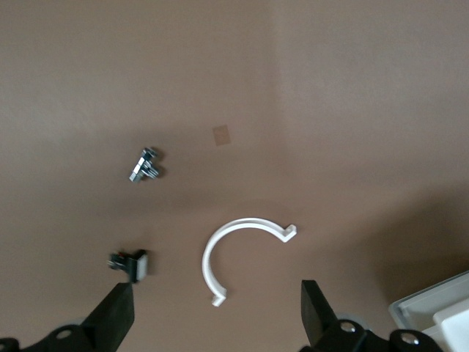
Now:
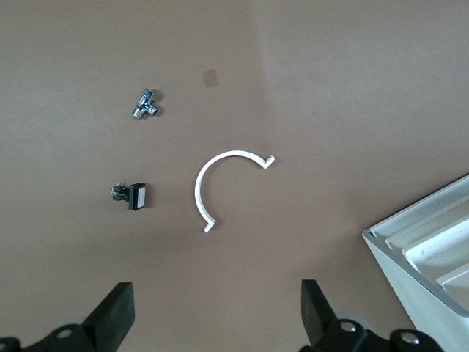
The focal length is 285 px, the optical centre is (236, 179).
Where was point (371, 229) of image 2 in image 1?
[401, 304]
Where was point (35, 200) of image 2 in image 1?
[21, 266]
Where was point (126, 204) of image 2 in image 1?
[125, 274]
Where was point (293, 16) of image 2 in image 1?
[325, 62]
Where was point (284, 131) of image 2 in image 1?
[308, 197]
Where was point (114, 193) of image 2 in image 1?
[111, 263]
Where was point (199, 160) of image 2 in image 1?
[208, 227]
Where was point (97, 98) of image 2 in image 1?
[86, 156]
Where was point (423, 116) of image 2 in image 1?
out of view
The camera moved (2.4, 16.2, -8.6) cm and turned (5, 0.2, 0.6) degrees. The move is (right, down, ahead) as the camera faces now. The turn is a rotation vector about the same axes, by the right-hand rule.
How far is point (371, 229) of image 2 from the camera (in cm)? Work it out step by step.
Same point in image 1: (401, 304)
Lens distortion: small
Corrected for the turn = (401, 304) rotated by (-5, -0.2, -0.6) degrees = (408, 333)
Shift in y = 333 - 229 = 104 px
Pixels from centre = 333 - 179 = 154 px
Depth = (focal length * move down - pixels from centre * move ahead) / shift = (285 * 16.2 - 154 * (-8.6)) / 104 = (4617 - (-1324.4)) / 104 = 5941.4 / 104 = 57.1 cm
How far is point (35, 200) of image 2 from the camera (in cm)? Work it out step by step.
Same point in image 1: (21, 266)
Lens distortion: small
Corrected for the turn = (21, 266) rotated by (-5, -0.2, -0.6) degrees = (14, 297)
Shift in y = 297 - 200 = 97 px
Pixels from centre = 297 - 179 = 118 px
Depth = (focal length * move down - pixels from centre * move ahead) / shift = (285 * 16.2 - 118 * (-8.6)) / 97 = (4617 - (-1014.8)) / 97 = 5631.8 / 97 = 58.1 cm
